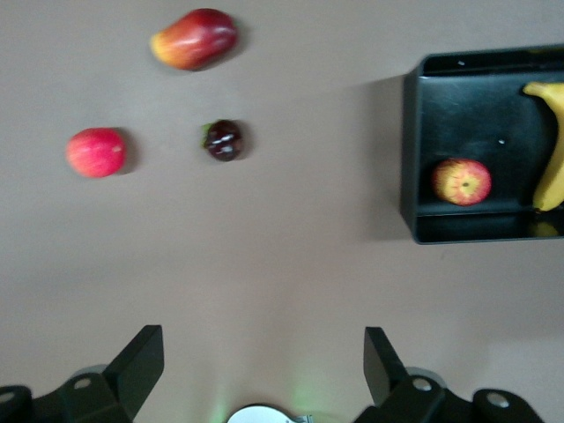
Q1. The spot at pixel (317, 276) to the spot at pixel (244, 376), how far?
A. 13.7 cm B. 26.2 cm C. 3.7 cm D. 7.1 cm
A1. B.

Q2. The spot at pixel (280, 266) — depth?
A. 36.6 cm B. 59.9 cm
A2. B.

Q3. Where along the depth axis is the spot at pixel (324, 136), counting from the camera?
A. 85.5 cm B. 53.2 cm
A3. B.

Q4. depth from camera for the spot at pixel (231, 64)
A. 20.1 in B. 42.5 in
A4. A.

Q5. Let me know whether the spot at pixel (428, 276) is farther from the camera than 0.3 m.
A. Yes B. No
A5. A.

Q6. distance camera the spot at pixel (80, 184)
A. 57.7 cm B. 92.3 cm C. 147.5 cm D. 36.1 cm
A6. A.

